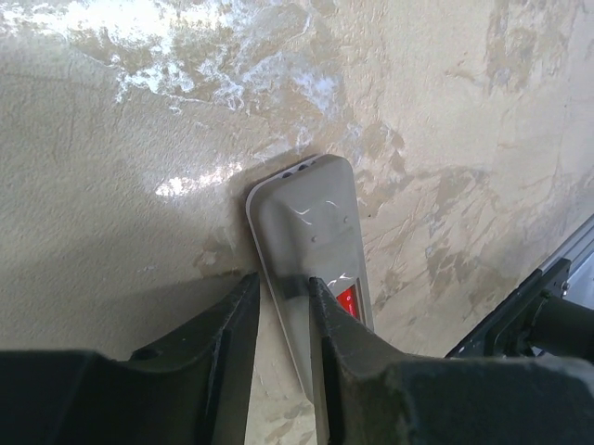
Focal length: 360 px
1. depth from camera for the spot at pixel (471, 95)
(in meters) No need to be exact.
roughly 0.23 m
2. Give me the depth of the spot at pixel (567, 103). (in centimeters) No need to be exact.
roughly 33 cm
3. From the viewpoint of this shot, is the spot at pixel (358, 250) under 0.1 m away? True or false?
false
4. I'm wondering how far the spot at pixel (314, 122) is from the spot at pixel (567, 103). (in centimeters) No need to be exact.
roughly 31 cm
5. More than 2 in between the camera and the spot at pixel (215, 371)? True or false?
true
